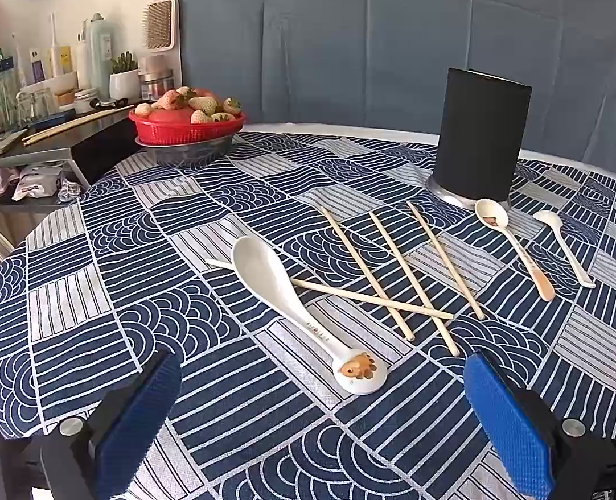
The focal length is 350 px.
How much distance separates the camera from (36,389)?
6.22 inches

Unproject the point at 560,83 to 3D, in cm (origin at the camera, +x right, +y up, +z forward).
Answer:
(52.6, 35.5, 53.4)

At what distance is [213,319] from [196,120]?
0.300 metres

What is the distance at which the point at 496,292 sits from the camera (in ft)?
0.826

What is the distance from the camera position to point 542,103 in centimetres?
56.9

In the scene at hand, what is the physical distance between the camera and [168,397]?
0.311 feet

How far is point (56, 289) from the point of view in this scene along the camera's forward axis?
0.241 meters

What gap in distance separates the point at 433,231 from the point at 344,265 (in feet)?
0.361

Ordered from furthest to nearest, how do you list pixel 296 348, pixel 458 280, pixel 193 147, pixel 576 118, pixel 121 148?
pixel 576 118, pixel 121 148, pixel 193 147, pixel 458 280, pixel 296 348

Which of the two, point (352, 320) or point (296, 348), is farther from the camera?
point (352, 320)

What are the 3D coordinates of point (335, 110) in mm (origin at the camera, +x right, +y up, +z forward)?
(53, 277, 654)

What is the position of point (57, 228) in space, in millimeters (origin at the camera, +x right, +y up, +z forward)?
(-283, 25, 321)

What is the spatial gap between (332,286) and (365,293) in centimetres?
2.5

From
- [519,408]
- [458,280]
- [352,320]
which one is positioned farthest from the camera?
[458,280]

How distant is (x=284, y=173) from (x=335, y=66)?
0.304m

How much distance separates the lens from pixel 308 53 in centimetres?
59.6

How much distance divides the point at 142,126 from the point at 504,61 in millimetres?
654

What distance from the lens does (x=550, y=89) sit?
1.791 feet

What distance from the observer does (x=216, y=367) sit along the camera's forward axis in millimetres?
190

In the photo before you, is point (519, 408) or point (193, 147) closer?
point (519, 408)

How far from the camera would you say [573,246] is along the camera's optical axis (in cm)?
31.9

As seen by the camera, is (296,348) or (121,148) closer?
(296,348)

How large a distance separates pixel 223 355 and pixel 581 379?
0.238 metres
